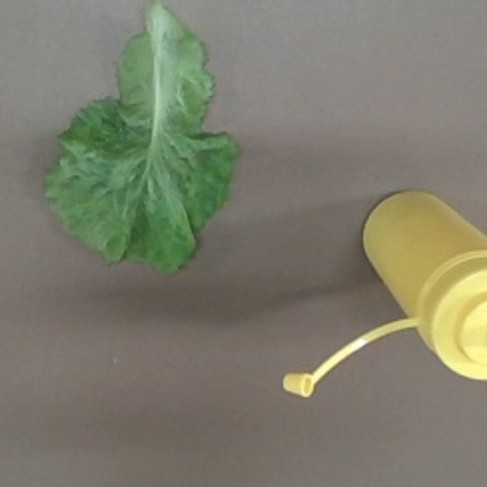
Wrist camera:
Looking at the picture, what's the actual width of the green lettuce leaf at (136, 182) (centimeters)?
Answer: Just about 10.9 cm.
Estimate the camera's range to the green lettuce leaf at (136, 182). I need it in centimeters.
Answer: Somewhere near 50.9 cm.
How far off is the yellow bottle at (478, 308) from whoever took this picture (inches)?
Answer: 14.6 in, roughly.
